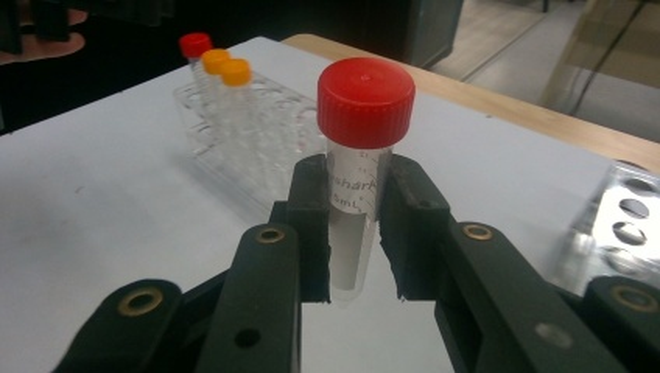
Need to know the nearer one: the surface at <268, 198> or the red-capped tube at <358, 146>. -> the red-capped tube at <358, 146>
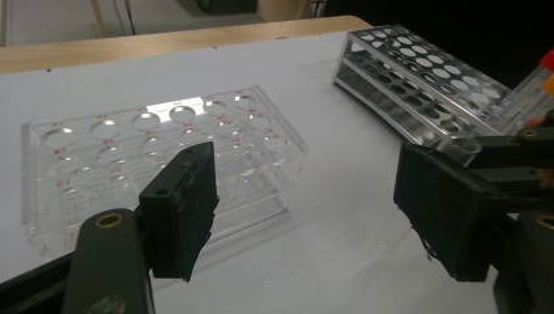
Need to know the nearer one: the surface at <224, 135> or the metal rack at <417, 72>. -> the surface at <224, 135>
